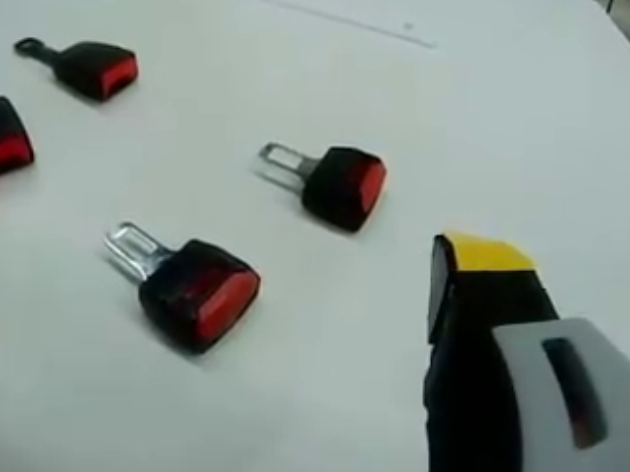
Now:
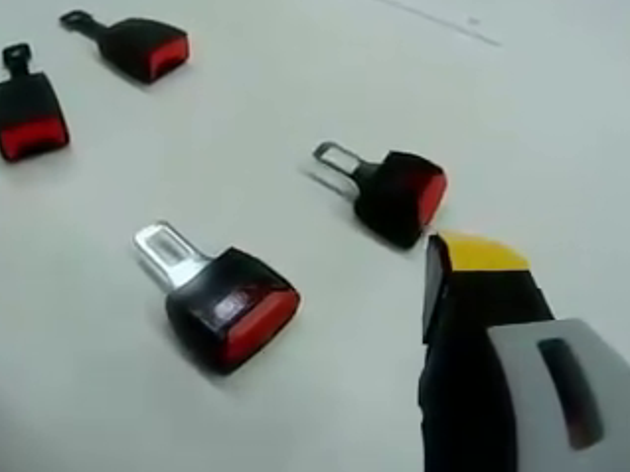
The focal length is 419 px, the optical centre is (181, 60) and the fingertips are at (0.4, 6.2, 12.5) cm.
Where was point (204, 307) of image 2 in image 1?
[174, 294]
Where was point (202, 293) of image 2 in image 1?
[170, 281]
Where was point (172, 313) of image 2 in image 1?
[145, 301]
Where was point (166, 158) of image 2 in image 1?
[125, 168]
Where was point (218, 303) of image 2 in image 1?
[186, 288]
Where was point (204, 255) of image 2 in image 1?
[167, 249]
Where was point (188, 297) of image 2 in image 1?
[158, 286]
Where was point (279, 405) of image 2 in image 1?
[251, 376]
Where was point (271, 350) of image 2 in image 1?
[239, 327]
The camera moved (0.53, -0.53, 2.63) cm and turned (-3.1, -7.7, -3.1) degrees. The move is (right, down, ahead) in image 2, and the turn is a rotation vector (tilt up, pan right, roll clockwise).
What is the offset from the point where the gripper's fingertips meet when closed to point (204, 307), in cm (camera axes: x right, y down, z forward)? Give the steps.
Match in image 1: (174, 294)
Lens distortion: too large to triangulate
Depth by eye: about 15.8 cm
Right of the camera: about 1.0 cm
Down from the camera: about 10.7 cm
Offset = (right, down, depth) - fingertips = (1.0, 10.7, 15.8) - (0.4, 6.2, 12.5) = (0.6, 4.5, 3.3) cm
Between the fingers? no
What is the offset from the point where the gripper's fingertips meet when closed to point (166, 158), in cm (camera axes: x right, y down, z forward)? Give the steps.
Match in image 1: (125, 168)
Lens distortion: small
With the camera's turn undone = (125, 168) rotated by (3.1, 7.7, 3.1) degrees = (177, 142)
Parallax in y = 142 - 158 = -16 px
Pixels from centre = 142 - 60 = 82 px
Depth = (focal length * move down - pixels from centre * move ahead) / parallax = (419 * (-0.53) - 82 * 2.63) / (-16) = (-222.07 - 215.66) / (-16) = -437.73 / (-16) = 27.4 cm
Right of the camera: about -1.0 cm
Down from the camera: about 6.6 cm
Offset = (right, down, depth) - fingertips = (-1.0, 6.6, 27.4) - (0.4, 6.2, 12.5) = (-1.4, 0.4, 14.9) cm
Between the fingers? no
